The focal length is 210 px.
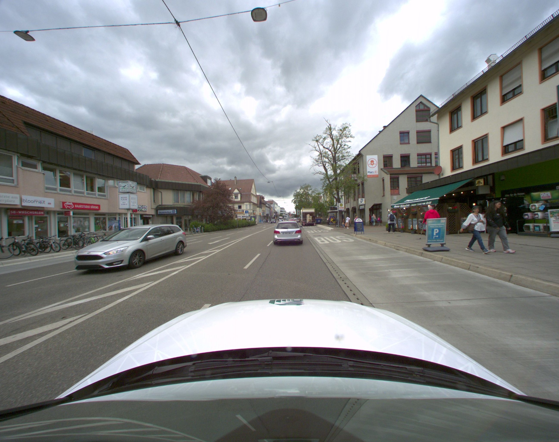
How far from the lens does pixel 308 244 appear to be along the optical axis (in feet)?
40.2

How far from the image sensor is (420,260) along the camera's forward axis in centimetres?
671

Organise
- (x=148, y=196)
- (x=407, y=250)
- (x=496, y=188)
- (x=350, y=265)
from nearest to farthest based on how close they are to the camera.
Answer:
1. (x=350, y=265)
2. (x=407, y=250)
3. (x=496, y=188)
4. (x=148, y=196)

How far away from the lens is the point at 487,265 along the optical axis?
16.7 ft

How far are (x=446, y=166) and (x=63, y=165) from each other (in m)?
33.5

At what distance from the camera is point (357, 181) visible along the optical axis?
3242 cm

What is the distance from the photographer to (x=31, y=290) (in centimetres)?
497

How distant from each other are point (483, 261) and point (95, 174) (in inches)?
1221

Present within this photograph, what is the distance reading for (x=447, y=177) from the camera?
13.9 metres

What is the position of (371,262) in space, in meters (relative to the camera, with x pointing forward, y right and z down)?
(6.89, 2.88, 1.38)

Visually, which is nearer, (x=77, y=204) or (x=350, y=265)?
(x=350, y=265)

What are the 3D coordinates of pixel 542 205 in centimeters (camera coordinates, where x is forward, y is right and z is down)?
(940, 1163, -62)

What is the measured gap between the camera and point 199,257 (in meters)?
8.85

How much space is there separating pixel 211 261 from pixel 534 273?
28.4ft

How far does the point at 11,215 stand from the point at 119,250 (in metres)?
17.7

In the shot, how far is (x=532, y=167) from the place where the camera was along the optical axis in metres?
10.8

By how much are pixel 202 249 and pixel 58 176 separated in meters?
19.3

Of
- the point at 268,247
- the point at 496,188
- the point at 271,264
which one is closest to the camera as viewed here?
the point at 271,264

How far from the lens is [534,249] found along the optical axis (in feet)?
21.7

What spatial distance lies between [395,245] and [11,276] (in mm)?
14254

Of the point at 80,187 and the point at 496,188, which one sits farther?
the point at 80,187

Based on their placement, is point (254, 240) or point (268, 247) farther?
point (254, 240)

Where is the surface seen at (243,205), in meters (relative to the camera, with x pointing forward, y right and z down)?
(66.04, -12.57, -4.52)
